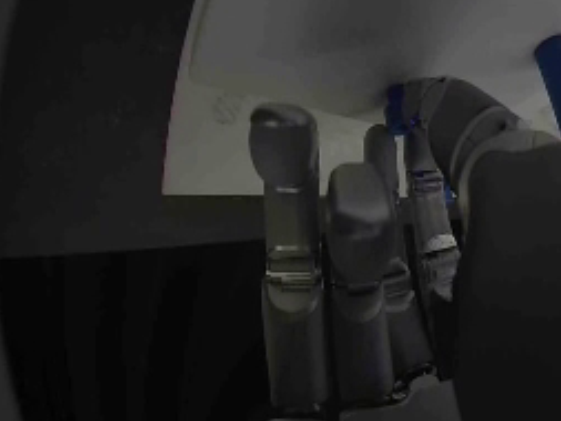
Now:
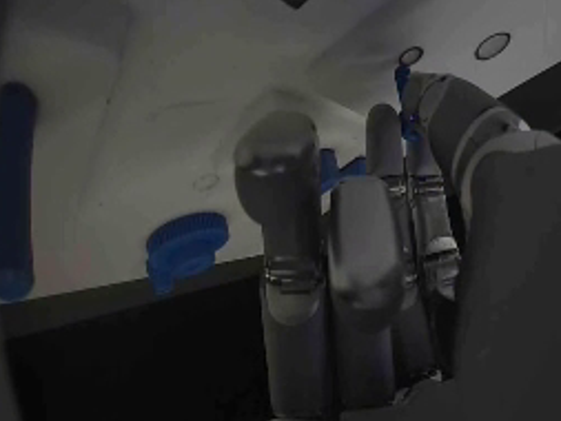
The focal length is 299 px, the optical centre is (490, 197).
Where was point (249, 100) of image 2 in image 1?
out of view
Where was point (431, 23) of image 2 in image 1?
out of view
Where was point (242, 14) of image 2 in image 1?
out of view
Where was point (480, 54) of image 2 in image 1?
out of view
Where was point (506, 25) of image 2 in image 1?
out of view
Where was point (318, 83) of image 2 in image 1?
out of view
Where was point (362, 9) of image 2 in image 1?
out of view
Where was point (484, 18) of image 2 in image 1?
out of view
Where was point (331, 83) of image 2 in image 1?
out of view
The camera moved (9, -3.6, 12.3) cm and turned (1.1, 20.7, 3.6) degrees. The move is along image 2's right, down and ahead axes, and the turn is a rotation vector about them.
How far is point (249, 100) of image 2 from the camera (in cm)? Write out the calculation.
Same point in image 1: out of view, so can't triangulate
Depth by eye ≈ 9.6 cm
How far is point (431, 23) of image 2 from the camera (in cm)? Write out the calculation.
Same point in image 1: out of view, so can't triangulate
Depth by eye ≈ 11.8 cm
